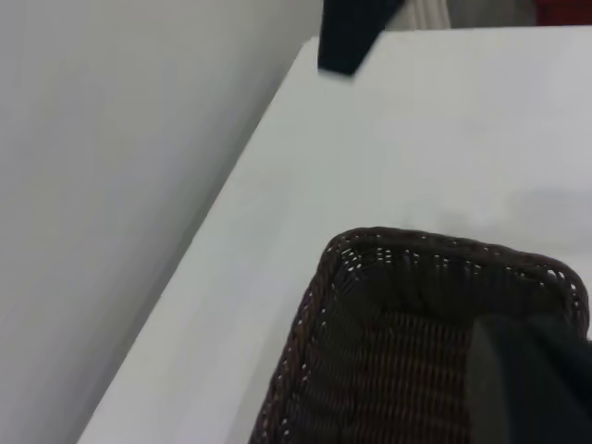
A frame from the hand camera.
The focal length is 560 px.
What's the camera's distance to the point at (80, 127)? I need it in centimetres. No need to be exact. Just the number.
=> 66
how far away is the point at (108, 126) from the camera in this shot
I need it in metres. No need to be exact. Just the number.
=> 0.69
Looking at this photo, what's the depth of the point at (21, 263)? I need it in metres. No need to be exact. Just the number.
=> 0.63
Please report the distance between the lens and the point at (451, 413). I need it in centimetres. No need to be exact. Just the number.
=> 53
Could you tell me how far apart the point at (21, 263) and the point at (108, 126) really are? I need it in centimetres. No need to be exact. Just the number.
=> 19
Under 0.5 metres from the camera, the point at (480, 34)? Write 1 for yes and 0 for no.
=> 0
